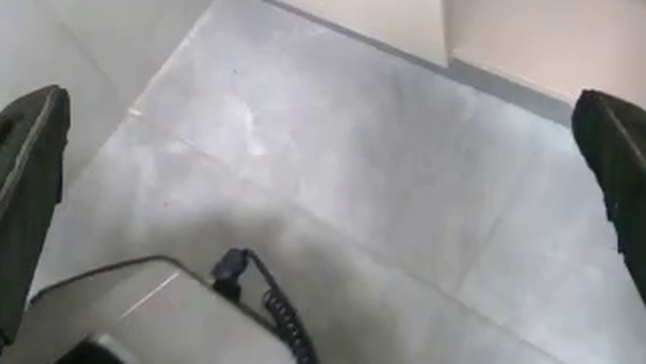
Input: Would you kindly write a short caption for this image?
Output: A robot gripper's view of a grey tiled floor.
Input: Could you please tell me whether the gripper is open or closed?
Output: The gripper is open, with its two fingers spread well apart.
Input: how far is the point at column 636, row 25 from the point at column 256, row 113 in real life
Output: The distance is about 50 cm.
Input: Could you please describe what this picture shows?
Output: The picture looks down at a grey tiled floor between two dark gripper fingers, with a pale piece of equipment and a black coiled cable at the bottom and a light-coloured panelled structure at the top right.
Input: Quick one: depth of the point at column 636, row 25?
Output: Somewhere near 76 cm.
